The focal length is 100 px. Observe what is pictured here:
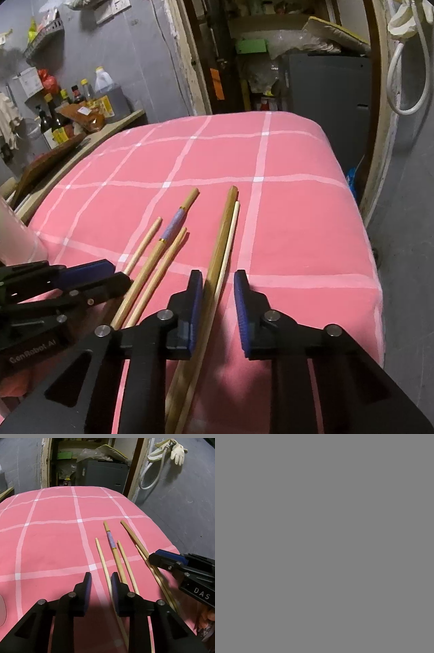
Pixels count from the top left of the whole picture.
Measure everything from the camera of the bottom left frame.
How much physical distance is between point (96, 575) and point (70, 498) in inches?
8.41

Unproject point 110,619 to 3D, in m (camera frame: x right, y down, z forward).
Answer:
(0.004, 0.083, 0.091)

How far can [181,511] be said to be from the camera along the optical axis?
53.1 cm

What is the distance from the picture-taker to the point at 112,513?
0.226 metres

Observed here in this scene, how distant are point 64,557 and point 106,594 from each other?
2.90 inches

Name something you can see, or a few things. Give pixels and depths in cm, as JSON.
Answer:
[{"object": "banded chopstick", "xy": [111, 541], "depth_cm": 16.1}, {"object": "short pale chopstick", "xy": [101, 557], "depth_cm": 14.5}, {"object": "pink checked cloth", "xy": [50, 545], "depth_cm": 13.4}]

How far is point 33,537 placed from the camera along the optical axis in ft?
0.434

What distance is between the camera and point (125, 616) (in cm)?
6.4

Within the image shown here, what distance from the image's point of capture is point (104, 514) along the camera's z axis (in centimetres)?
21.8

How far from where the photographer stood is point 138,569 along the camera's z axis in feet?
0.483

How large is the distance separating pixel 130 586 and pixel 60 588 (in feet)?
0.289

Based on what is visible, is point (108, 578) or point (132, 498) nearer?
point (108, 578)

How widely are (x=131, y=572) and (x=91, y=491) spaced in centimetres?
27.6

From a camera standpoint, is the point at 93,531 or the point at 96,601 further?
the point at 93,531

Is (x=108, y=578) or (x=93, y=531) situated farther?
(x=93, y=531)

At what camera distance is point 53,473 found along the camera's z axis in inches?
38.06

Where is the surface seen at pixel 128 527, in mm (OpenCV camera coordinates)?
(44, -37, 202)

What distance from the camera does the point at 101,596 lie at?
10.8 cm
